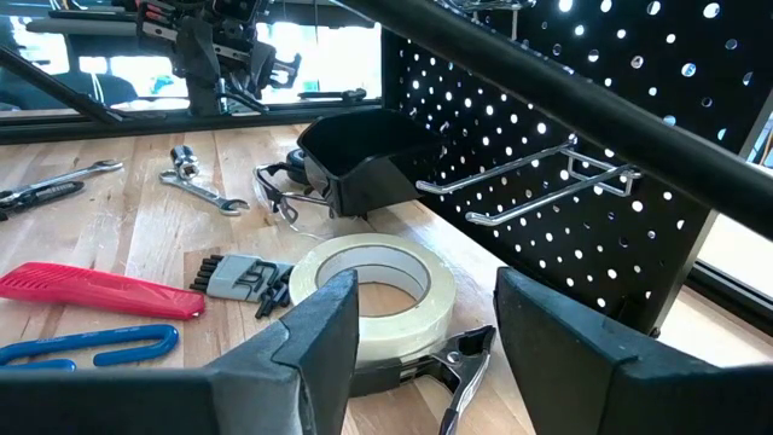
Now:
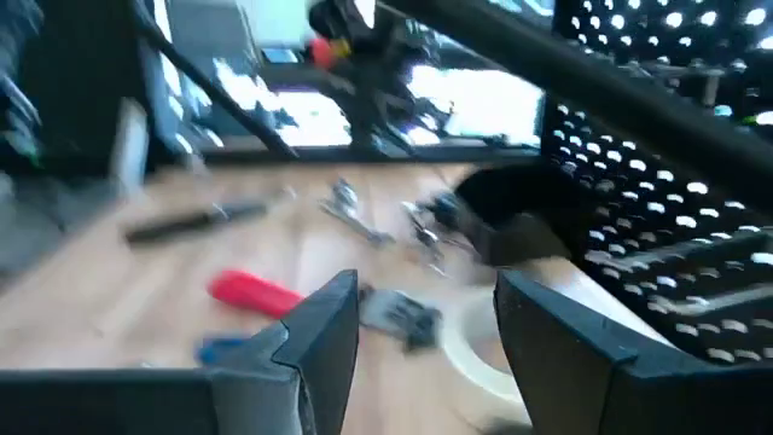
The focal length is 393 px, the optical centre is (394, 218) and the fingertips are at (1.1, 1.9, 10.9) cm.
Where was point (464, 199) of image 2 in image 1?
[308, 150]
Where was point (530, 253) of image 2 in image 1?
[384, 199]
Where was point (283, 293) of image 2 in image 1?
[118, 281]
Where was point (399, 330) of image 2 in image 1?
[250, 295]
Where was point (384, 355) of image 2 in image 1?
[235, 324]
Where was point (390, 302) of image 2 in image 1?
[241, 268]
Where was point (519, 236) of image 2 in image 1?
[370, 183]
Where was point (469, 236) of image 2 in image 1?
[319, 188]
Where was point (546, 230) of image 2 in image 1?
[393, 173]
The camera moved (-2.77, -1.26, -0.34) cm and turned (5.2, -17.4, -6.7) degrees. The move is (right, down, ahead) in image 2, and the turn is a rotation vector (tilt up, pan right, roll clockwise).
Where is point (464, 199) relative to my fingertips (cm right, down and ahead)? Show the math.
In image 1: (308, 150)
Lens distortion: small
Without the rotation = (308, 150) rotated by (-5.2, 17.4, 6.7) degrees = (435, 185)
Disparity in x = 435 - 464 = -29 px
Pixels from centre = 435 - 394 = 41 px
Depth = (focal length · move right - pixels from centre · move ahead) / disparity = (393 · (-2.77) - 41 · (-0.34)) / (-29) = (-1088.61 - (-13.94)) / (-29) = -1074.67 / (-29) = 37.1 cm
Right of the camera = (x - centre x) · depth / focal length = (464 - 394) · 37.1 / 393 = 6.6 cm
Down from the camera = (y - centre y) · depth / focal length = (199 - 218) · 37.1 / 393 = -1.8 cm
From the fingertips = (right, down, depth) - fingertips = (6.6, -1.8, 37.1) - (1.1, 1.9, 10.9) = (5.5, -3.7, 26.2) cm
Between the fingers? no
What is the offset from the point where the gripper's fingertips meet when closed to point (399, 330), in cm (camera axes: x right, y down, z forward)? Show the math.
In image 1: (250, 295)
Lens distortion: small
Without the rotation = (250, 295) rotated by (-5.2, 17.4, 6.7) degrees = (364, 317)
Disparity in x = 364 - 399 = -35 px
Pixels from centre = 364 - 394 = -30 px
Depth = (focal length · move right - pixels from centre · move ahead) / disparity = (393 · (-2.77) - (-30) · (-0.34)) / (-35) = (-1088.61 - 10.2) / (-35) = -1098.81 / (-35) = 31.4 cm
Right of the camera = (x - centre x) · depth / focal length = (399 - 394) · 31.4 / 393 = 0.4 cm
Down from the camera = (y - centre y) · depth / focal length = (330 - 218) · 31.4 / 393 = 8.9 cm
From the fingertips = (right, down, depth) - fingertips = (0.4, 8.9, 31.4) - (1.1, 1.9, 10.9) = (-0.7, 7.0, 20.5) cm
Between the fingers? no
